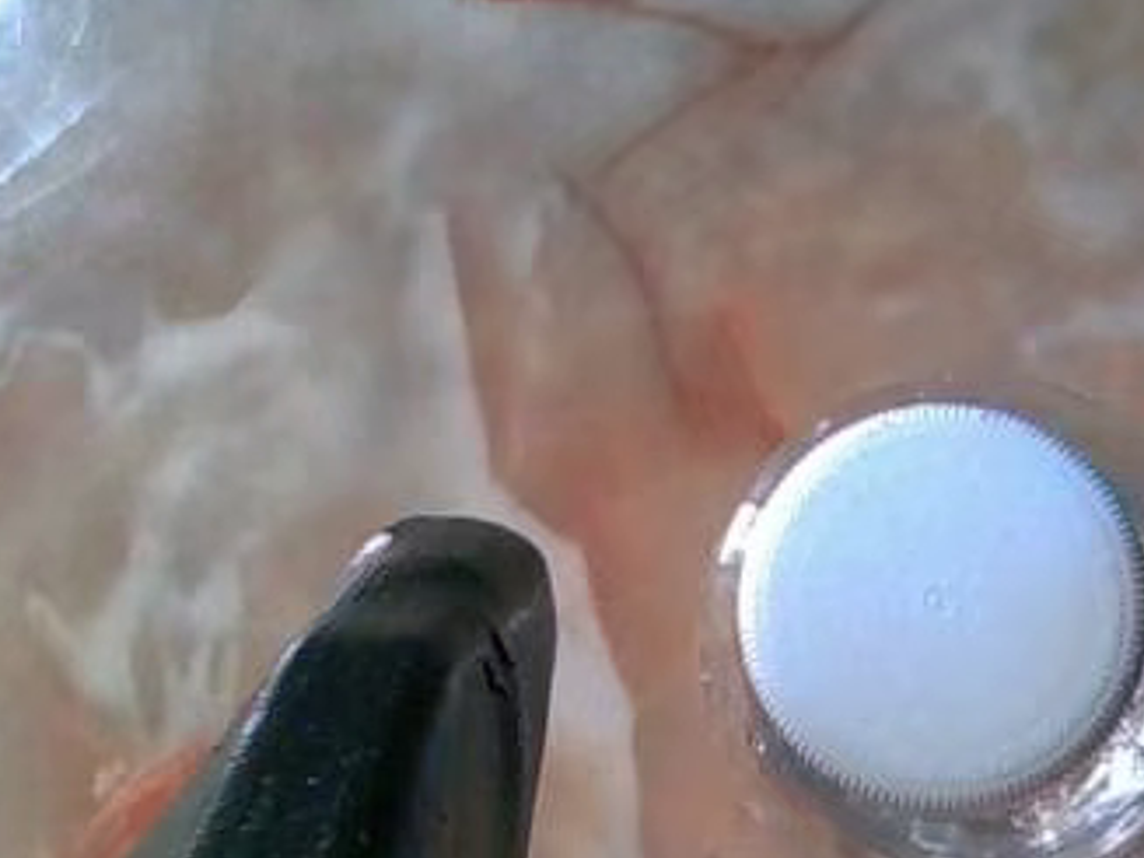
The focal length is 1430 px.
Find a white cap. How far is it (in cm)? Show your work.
Pixel: (939, 597)
Opposite edges: (939, 404), (939, 810)
Apparent size = 810 - 404 = 406 px
Actual size ≈ 2.7 cm
Depth = focal length * actual size / apparent size = 1430 * 2.7 / 406 = 9.5 cm
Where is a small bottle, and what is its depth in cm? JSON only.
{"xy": [939, 667], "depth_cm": 9.4}
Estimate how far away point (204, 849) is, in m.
0.063
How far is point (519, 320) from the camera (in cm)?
24.3
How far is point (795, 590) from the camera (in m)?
0.097
